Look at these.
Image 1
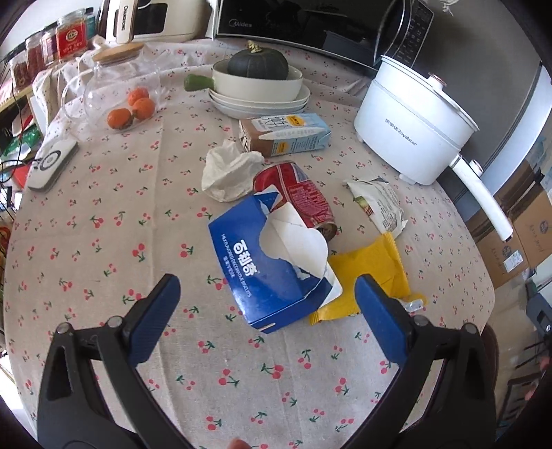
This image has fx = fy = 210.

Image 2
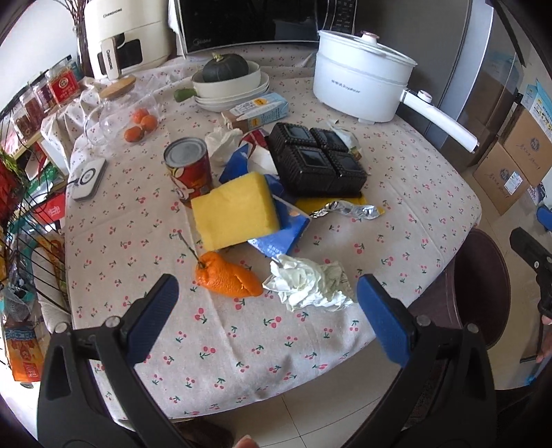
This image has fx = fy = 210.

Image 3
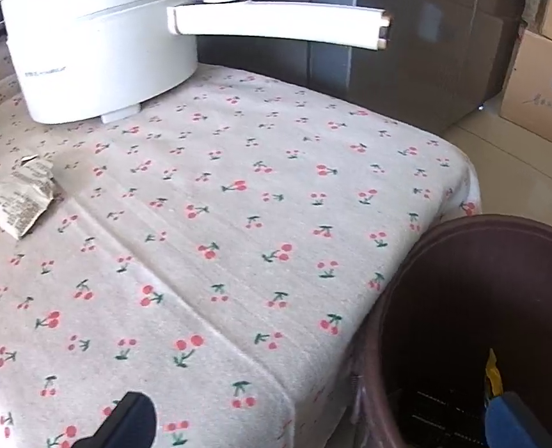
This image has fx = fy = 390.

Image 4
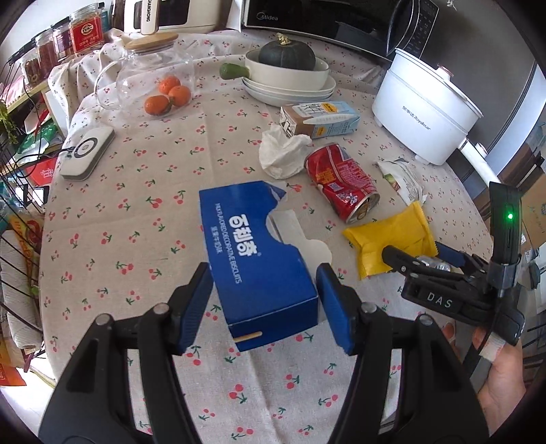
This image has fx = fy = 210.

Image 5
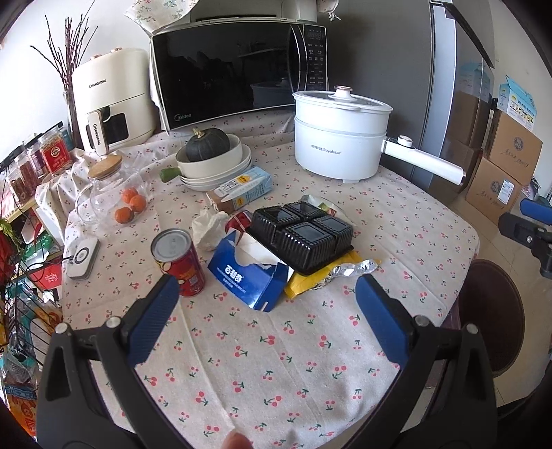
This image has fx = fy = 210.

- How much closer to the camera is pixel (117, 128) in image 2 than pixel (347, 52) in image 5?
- 147 mm
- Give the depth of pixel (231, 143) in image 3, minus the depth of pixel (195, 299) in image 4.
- 234 mm
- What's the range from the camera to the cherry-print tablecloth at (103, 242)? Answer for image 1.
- 156 mm
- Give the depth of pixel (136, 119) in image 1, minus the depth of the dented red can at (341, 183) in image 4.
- 55 mm
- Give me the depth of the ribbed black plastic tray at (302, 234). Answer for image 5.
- 232 mm
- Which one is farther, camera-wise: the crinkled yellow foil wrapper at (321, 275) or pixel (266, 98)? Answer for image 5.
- pixel (266, 98)
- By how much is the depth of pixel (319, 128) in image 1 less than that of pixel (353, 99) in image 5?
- 134 mm
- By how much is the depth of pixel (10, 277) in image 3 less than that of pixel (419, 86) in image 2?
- 191 mm
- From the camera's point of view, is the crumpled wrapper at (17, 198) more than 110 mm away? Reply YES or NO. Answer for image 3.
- YES
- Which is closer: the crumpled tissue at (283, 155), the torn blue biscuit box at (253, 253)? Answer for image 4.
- the torn blue biscuit box
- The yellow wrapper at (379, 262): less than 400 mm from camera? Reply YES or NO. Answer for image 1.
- YES
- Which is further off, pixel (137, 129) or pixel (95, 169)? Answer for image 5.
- pixel (137, 129)
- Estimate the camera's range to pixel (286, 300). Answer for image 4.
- 91 mm
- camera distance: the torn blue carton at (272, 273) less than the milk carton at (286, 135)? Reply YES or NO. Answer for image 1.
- YES
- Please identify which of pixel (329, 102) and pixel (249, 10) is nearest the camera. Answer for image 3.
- pixel (249, 10)
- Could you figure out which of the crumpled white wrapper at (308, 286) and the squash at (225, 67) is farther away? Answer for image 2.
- the squash
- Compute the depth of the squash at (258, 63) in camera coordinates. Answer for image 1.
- 254 mm
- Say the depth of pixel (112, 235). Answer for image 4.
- 167 mm
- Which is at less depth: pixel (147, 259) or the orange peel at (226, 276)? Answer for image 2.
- the orange peel at (226, 276)
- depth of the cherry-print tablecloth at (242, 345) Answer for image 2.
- 185 mm
